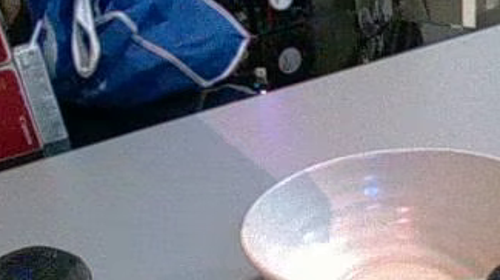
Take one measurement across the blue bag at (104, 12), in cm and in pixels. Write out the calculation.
Actual size ≈ 25.4 cm
Endpoints: (31, 12), (228, 12)
Size in the image = 228 − 31 = 197 px
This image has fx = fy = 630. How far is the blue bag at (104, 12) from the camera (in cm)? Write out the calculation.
Distance from the camera = focal length × actual size ÷ size in the image = 630 × 25.4 ÷ 197 = 81.2 cm
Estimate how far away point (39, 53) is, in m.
0.718
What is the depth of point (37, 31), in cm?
72.6
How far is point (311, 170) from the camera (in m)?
0.369
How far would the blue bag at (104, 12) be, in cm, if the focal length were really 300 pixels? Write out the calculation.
Distance from the camera = focal length × actual size ÷ size in the image = 300 × 25.4 ÷ 197 = 38.7 cm
